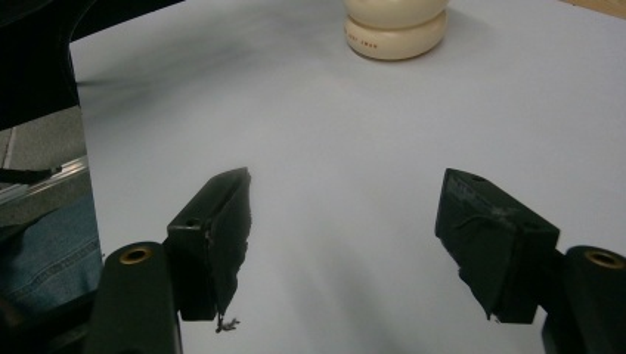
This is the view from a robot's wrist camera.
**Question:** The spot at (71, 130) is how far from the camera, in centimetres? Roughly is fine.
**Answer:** 133 cm

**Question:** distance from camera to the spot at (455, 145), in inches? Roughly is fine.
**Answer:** 9 in

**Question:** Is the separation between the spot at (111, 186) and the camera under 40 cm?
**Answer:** yes

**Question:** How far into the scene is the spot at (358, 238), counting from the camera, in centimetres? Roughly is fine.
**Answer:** 21 cm

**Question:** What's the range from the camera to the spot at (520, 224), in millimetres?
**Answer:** 68 mm

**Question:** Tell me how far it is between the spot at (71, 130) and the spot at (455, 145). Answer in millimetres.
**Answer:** 1561 mm

